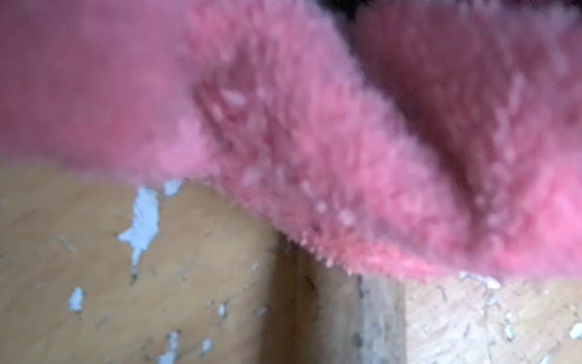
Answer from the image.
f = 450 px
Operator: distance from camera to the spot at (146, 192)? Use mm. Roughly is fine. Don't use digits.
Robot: Ninety-three millimetres.
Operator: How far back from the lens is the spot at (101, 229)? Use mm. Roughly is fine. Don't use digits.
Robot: Ninety-one millimetres.
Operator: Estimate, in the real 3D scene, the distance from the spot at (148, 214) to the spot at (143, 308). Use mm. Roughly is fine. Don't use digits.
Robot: Seventeen millimetres.
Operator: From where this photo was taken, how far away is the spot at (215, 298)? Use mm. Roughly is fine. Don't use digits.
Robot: Ninety-two millimetres.
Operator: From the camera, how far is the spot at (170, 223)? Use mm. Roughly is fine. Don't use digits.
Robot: Ninety-three millimetres.
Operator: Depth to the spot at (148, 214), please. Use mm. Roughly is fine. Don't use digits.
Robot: Ninety-two millimetres.
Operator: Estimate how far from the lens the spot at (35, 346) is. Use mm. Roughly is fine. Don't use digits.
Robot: Eighty-six millimetres.
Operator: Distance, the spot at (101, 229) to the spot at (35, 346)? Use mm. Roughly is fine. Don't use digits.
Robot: Twenty-three millimetres.
